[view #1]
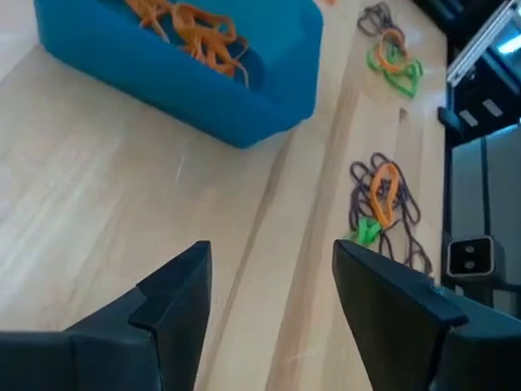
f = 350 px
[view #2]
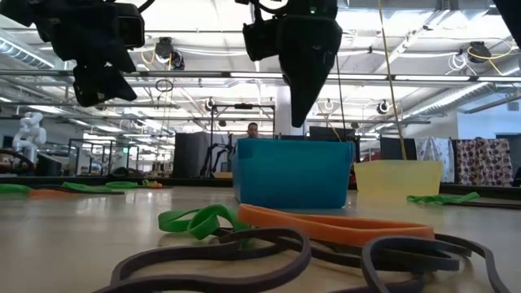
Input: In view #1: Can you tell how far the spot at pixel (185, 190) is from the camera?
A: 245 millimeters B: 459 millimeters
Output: A
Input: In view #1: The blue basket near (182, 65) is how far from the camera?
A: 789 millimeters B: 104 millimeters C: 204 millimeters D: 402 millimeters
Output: C
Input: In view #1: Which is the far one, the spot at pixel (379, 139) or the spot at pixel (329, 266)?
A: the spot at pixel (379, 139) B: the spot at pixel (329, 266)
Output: A
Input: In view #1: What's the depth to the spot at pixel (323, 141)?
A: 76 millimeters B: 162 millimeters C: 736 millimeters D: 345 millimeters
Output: D
